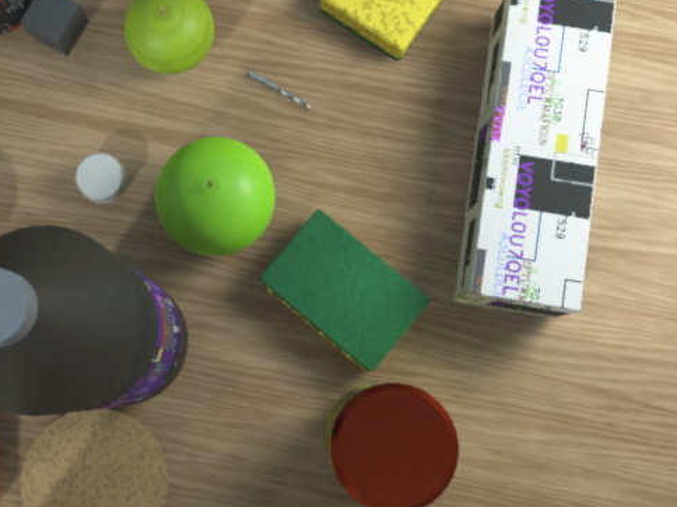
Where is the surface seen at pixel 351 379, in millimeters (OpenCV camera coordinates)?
(9, 87, 678)

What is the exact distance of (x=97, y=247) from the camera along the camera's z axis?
17.53 inches

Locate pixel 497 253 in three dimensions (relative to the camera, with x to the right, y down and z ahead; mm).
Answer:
(100, 0, 627)

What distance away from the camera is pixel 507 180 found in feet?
2.079

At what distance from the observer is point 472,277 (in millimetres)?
625

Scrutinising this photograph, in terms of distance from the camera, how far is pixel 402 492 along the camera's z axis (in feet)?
1.843

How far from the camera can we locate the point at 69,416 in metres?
0.661

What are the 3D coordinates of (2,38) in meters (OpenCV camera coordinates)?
(-0.247, -0.158, 0.698)

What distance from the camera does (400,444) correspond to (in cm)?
56.5

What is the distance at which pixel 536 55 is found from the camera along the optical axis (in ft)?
2.119

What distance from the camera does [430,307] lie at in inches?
27.05

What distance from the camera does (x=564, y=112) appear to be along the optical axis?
2.105 feet
